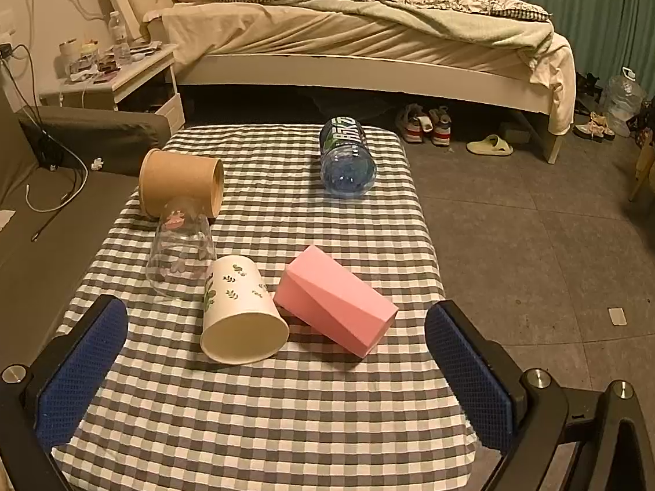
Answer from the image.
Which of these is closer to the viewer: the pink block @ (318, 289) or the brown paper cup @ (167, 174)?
pink block

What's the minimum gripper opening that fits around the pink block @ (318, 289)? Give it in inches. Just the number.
2.2

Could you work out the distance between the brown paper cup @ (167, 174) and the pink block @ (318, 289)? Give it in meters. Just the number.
0.221

